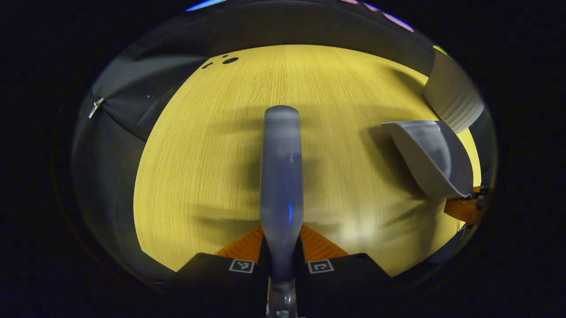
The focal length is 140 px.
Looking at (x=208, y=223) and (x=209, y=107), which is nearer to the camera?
(x=208, y=223)

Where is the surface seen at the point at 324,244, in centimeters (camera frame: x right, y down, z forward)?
(3.3, 7.4, 9.0)

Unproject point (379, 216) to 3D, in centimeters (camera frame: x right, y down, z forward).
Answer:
(12.2, 7.8, 13.4)

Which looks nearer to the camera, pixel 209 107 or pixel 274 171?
pixel 274 171

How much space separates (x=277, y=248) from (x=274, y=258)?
0.01 metres

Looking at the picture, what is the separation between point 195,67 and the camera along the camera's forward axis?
32.2 centimetres

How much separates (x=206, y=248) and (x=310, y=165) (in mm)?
188

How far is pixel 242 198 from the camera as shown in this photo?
0.16m

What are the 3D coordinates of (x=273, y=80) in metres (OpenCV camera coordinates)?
(-0.016, -0.182, 0.235)

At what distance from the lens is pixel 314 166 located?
6.50 inches

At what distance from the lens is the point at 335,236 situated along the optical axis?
0.434 feet

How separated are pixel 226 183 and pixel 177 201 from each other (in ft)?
0.31

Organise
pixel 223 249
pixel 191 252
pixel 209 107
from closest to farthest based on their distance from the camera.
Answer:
pixel 223 249, pixel 191 252, pixel 209 107

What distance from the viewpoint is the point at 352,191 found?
0.15 metres

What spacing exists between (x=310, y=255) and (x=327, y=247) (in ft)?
0.06

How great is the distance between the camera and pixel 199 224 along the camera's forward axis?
0.488ft

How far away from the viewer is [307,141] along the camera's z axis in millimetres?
178

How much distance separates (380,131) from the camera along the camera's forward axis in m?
0.17

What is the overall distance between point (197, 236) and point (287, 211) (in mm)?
145

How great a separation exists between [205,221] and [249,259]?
0.365 ft

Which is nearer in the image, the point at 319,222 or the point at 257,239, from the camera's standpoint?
the point at 257,239

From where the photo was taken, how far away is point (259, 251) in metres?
0.08

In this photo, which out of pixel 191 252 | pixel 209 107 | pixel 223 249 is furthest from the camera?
pixel 209 107
